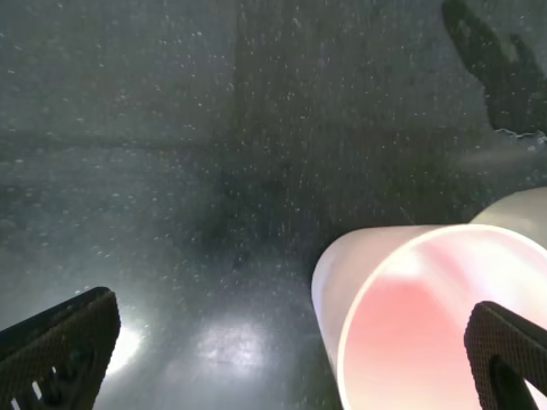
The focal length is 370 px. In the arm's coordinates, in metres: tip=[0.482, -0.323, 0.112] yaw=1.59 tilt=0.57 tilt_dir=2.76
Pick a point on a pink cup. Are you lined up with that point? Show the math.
Pink cup: pixel (403, 277)
Where the gripper would land: (242, 287)
Error right in the picture ≈ 0.077 m
Error up in the picture ≈ 0.007 m
Picture right, in the arm's axes = (cos(yaw), sin(yaw)) = (cos(1.59), sin(1.59)) = (-0.019, 1.000)
Picture up, in the arm's axes = (-sin(yaw), cos(yaw)) = (-1.000, -0.019)
Move = error right · picture right + error up · picture up = 0.077 · (-0.019, 1.000) + 0.007 · (-1.000, -0.019) = (-0.008, 0.077) m
Target = tip + move = (0.482, -0.323) + (-0.008, 0.077) = (0.474, -0.246) m
Distance to move = √((-0.008)² + 0.077²) = 0.077 m
Lined up (within 0.02 m)? 0.077 ≥ 0.02, so no
